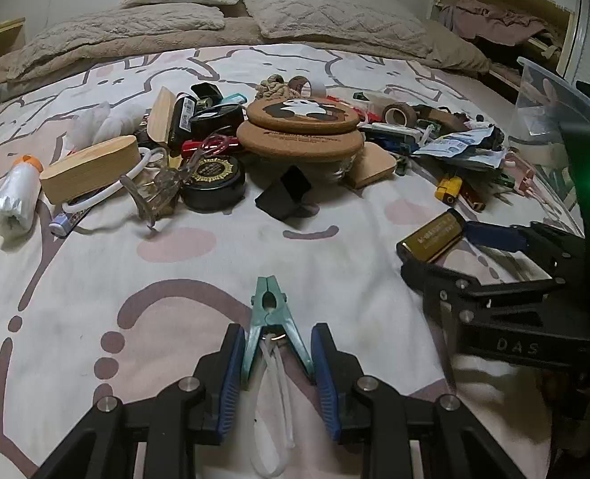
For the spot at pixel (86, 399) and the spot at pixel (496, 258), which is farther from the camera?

the spot at pixel (496, 258)

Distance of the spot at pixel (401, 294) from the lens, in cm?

14.6 centimeters

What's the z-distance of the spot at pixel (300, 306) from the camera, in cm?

13.4 centimeters

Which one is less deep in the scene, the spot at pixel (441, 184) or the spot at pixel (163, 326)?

the spot at pixel (163, 326)

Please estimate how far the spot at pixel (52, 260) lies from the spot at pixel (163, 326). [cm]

10.3 centimeters

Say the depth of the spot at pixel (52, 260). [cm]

12.9 centimeters

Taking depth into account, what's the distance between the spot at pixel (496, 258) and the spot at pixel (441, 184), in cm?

8.5 centimeters

